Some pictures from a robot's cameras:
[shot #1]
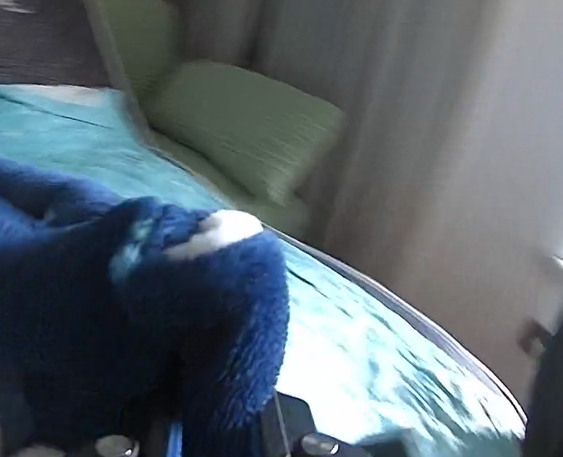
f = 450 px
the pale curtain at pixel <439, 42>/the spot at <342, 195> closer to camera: The pale curtain at pixel <439, 42>
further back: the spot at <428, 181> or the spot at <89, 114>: The spot at <428, 181>
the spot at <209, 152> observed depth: 1128 millimeters
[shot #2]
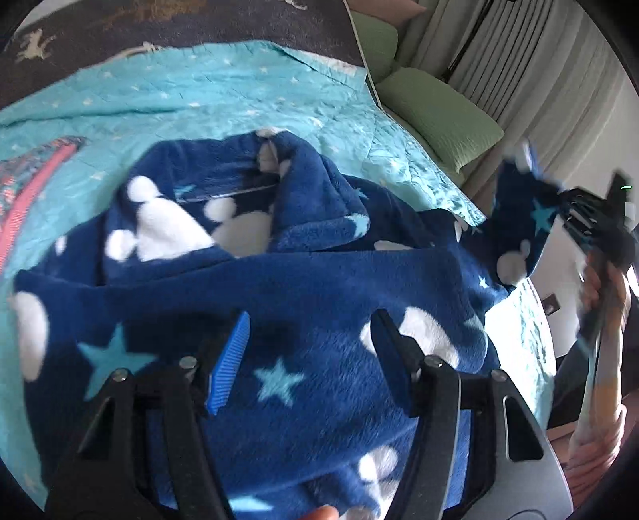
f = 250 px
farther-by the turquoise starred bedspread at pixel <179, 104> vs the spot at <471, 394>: 344 millimeters
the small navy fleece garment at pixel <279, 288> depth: 141 millimeters
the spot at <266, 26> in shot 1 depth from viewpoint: 1292 millimeters
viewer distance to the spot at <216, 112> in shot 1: 1169 millimeters
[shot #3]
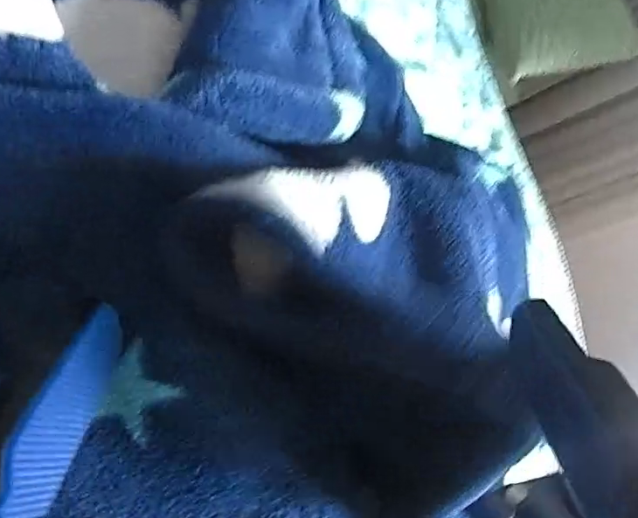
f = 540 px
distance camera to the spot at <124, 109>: 129 millimeters
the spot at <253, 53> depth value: 183 millimeters
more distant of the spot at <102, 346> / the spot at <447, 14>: The spot at <447, 14>
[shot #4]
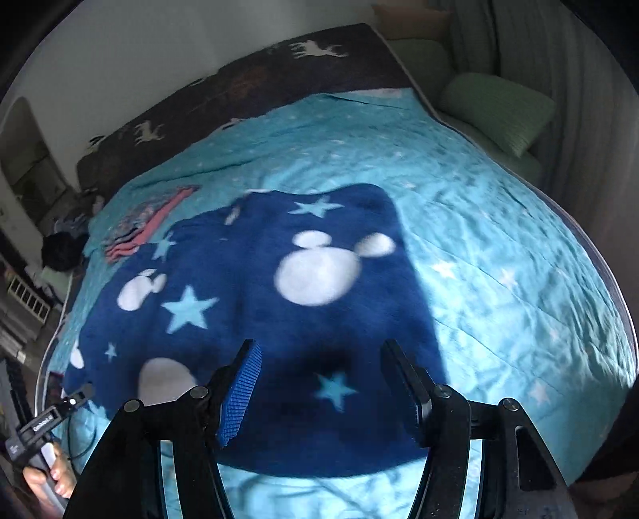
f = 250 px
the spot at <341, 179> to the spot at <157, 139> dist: 1072 millimeters
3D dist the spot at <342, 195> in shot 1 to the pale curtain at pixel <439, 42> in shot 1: 517 millimeters
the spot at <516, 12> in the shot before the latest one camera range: 813 millimeters
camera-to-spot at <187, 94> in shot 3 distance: 163 millimeters
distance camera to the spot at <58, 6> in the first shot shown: 1004 millimeters
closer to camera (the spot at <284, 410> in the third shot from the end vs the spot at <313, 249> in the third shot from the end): The spot at <284, 410> in the third shot from the end
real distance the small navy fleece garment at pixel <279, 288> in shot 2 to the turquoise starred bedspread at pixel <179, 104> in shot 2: 510 millimeters
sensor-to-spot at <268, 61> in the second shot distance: 529 millimeters
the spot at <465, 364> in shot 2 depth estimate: 134 millimeters
